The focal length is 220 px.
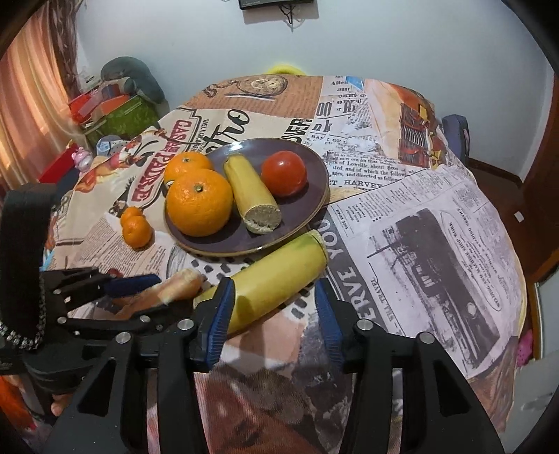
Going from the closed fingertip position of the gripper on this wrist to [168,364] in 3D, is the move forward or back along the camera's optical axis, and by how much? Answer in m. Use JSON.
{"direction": "back", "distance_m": 0.076}

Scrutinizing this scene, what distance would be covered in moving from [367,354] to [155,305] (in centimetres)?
14.4

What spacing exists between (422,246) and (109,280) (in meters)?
0.294

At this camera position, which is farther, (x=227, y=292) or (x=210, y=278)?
(x=210, y=278)

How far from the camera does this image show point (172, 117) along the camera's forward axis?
404 mm

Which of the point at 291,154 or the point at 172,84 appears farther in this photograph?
the point at 172,84

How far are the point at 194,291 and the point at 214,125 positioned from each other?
0.374 meters

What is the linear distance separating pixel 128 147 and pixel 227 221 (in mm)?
305

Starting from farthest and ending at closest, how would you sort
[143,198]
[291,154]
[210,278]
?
[143,198]
[291,154]
[210,278]

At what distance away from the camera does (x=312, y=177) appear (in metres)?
0.235

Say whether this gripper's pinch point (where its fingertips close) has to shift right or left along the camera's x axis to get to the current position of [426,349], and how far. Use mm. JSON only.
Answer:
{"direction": "right", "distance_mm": 55}

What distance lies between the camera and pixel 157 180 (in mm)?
289

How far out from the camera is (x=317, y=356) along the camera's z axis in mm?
137

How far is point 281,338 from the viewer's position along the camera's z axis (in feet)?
0.486

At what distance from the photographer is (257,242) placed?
0.620 feet

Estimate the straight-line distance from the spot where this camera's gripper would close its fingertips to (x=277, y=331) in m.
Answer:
0.046

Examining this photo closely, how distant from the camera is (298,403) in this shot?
11.5 cm

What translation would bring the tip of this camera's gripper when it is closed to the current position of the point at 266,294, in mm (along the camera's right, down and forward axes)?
(-6, 8, 16)

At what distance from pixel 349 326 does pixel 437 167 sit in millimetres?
304

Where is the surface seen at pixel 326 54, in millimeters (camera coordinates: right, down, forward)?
(296, -985, 877)

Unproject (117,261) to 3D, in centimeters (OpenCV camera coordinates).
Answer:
(-18.9, 3.7, 21.0)

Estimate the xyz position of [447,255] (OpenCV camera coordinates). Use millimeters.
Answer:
(176, 25, 166)

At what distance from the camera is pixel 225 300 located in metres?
0.094

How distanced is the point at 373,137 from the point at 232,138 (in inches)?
9.95

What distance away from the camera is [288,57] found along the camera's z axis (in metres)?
0.939

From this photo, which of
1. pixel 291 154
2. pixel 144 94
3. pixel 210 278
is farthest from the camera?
pixel 144 94

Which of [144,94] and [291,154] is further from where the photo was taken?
[144,94]
